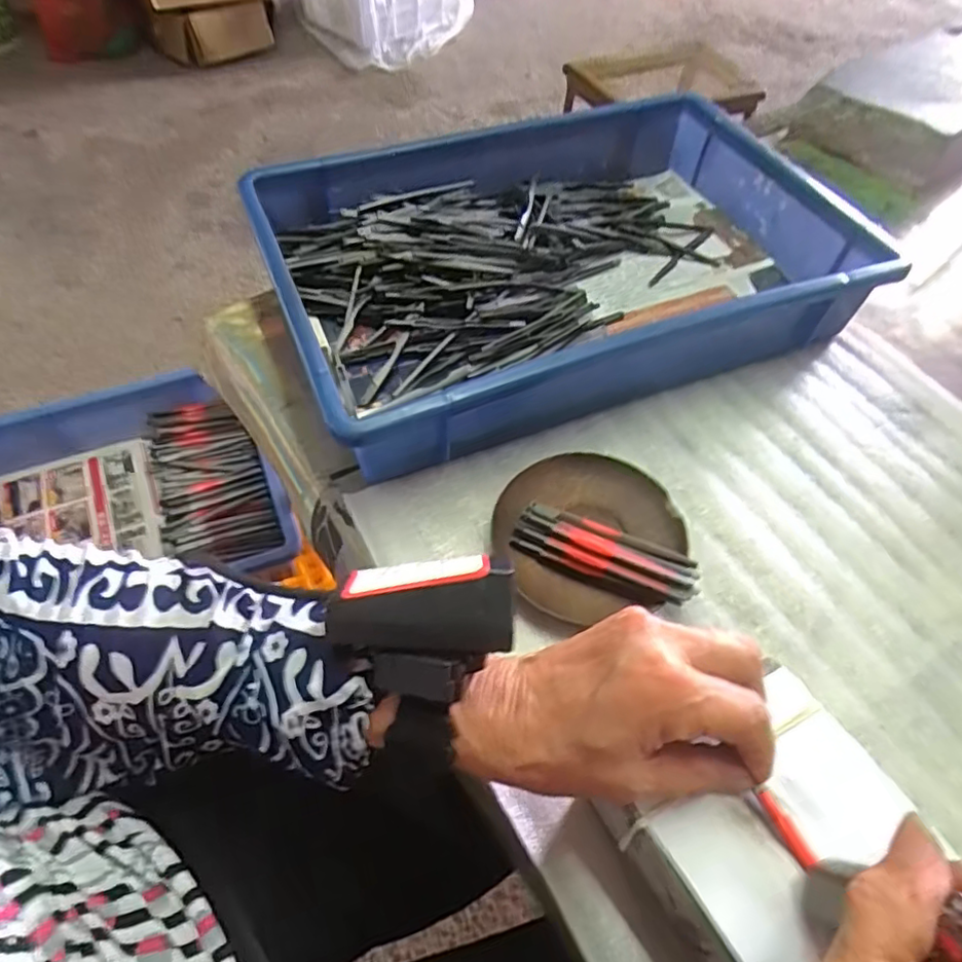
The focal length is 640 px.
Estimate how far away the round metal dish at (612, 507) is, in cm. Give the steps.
Opposite edges: (490, 542), (689, 542)
Real span ~ 12.2 cm
Apparent span = 689 - 490 = 199 px
Depth = focal length * real span / apparent span = 640 * 12.2 / 199 = 39.2 cm
